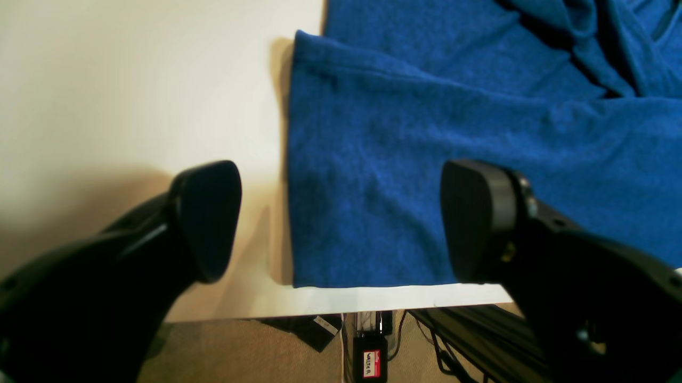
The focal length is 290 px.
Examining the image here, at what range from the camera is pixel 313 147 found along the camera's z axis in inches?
6.30

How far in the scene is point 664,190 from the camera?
22.3cm

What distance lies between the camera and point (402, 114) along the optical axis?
6.68 inches

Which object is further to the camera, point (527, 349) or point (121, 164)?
point (527, 349)

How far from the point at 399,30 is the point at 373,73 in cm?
4.0

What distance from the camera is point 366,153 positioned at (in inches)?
6.57

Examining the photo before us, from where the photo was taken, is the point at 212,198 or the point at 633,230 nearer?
the point at 212,198

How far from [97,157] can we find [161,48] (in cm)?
6.4

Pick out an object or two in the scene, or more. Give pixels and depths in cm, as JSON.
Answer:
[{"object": "small red-and-white label", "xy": [371, 363], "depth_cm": 83.7}]

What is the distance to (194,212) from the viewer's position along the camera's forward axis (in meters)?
0.07

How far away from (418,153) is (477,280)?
0.11 meters

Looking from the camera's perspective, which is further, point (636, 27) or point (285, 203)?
point (636, 27)

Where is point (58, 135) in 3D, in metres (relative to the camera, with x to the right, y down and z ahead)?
(-0.141, -0.029, 0.139)

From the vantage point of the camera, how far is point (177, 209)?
6.8 cm

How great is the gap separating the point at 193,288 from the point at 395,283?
0.358 feet

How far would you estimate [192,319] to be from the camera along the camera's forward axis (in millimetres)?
147

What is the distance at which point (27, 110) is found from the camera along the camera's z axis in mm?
137

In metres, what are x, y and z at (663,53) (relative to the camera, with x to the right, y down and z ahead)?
(0.279, -0.124, 0.247)
